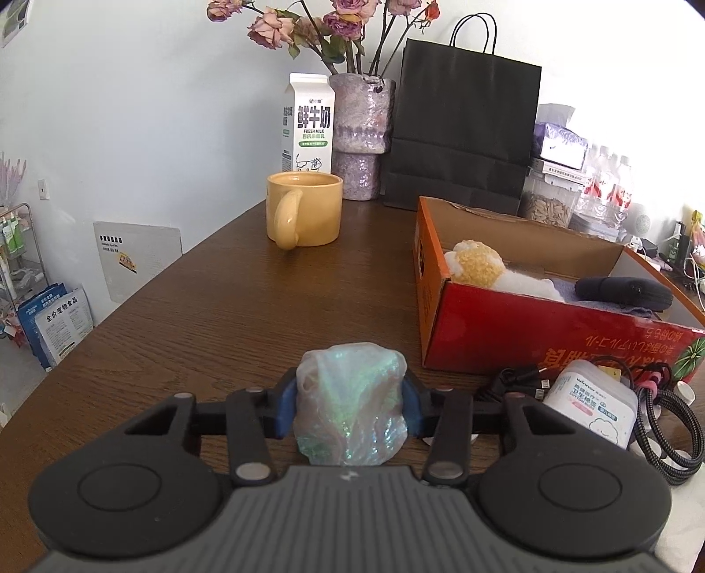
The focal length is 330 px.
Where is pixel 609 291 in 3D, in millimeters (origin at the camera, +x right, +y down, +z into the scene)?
(269, -4, 265)

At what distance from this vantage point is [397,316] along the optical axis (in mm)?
284

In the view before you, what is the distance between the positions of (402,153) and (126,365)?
53.0 cm

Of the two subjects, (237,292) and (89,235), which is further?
(89,235)

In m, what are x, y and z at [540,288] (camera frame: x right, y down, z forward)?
(0.156, -0.005, 0.239)

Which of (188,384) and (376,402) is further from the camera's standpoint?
(188,384)

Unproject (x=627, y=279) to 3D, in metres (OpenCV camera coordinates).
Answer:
(0.273, -0.015, 0.238)

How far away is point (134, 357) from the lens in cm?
20.4

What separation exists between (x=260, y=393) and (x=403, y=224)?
1.453 ft

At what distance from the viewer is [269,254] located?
1.204 ft

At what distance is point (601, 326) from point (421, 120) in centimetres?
46.9

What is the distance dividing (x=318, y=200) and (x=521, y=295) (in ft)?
0.84

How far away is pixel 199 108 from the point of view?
2.142ft

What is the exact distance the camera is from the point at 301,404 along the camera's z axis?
0.13 metres

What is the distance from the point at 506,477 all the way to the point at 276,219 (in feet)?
1.04

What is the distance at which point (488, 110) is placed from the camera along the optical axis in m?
0.48

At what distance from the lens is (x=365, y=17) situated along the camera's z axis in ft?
1.23

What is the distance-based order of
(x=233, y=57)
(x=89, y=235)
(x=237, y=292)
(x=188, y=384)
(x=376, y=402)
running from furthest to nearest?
(x=89, y=235), (x=233, y=57), (x=237, y=292), (x=188, y=384), (x=376, y=402)

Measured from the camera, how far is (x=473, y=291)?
0.606ft

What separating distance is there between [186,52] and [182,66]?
0.04 m

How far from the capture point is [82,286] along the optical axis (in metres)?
1.05

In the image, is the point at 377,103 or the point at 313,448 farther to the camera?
the point at 377,103

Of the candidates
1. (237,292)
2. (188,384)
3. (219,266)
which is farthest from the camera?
(219,266)
